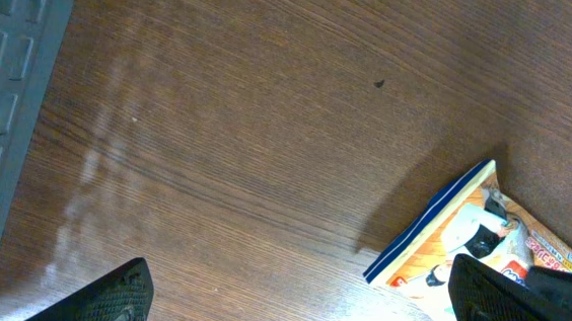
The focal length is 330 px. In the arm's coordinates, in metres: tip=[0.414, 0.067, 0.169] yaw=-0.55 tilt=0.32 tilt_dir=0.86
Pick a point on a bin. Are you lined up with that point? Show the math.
Bin: pixel (7, 67)
Spot straight below the gripper: (291, 168)
Gap right in the picture ≈ -0.165 m
Gap up in the picture ≈ 0.071 m
Picture right, in the arm's axes = (cos(yaw), sin(yaw)) = (cos(-0.55), sin(-0.55)) = (0.853, -0.523)
Picture up, in the arm's axes = (-sin(yaw), cos(yaw)) = (0.523, 0.853)
Move = gap right × picture right + gap up × picture up = -0.165 × (0.853, -0.523) + 0.071 × (0.523, 0.853) = (-0.104, 0.147) m
Target = tip + move = (0.414, 0.067) + (-0.104, 0.147) = (0.310, 0.214) m
Distance to move = √((-0.104)² + 0.147²) = 0.180 m
Lined up (within 0.02 m)? 0.180 ≥ 0.02, so no
